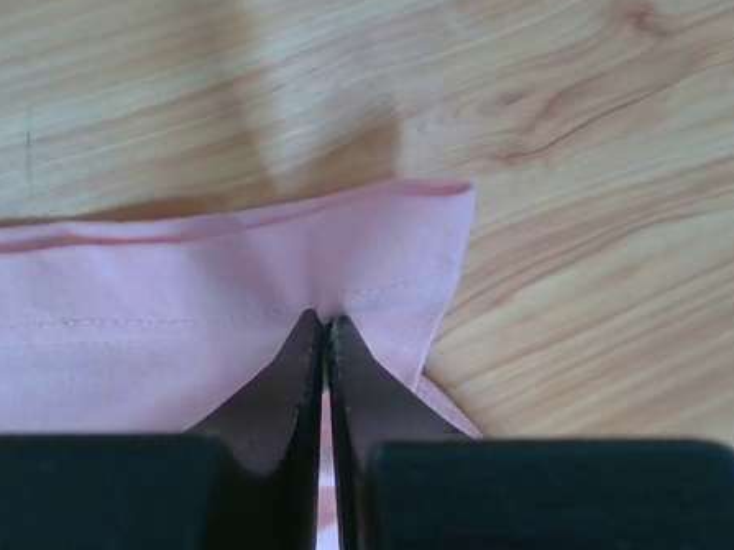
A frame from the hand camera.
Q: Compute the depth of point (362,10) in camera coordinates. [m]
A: about 0.136 metres
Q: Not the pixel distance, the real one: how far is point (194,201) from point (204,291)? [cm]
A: about 2.3 centimetres
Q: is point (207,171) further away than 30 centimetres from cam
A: no
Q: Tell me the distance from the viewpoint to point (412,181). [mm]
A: about 159 millimetres
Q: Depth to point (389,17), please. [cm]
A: about 13.9 centimetres
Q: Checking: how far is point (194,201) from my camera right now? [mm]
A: about 146 millimetres
